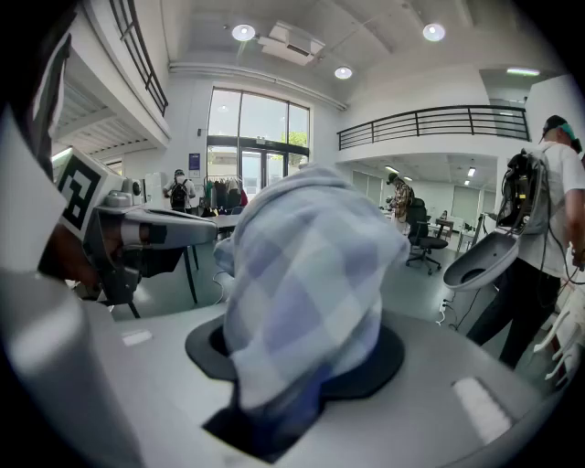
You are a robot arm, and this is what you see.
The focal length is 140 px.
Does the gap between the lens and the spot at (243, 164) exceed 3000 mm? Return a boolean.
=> True
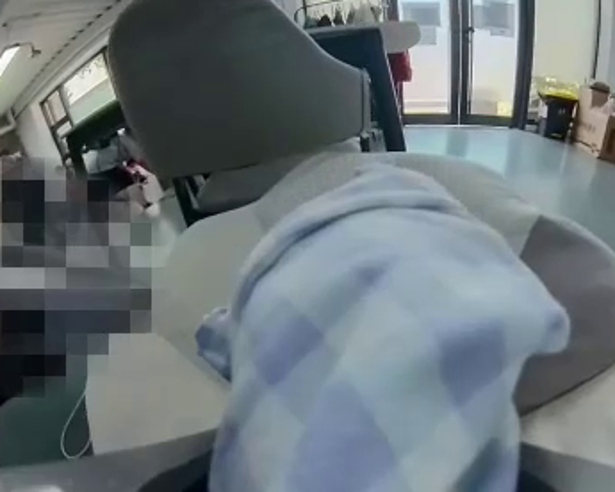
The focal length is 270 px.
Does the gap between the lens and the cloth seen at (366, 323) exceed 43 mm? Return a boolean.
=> True
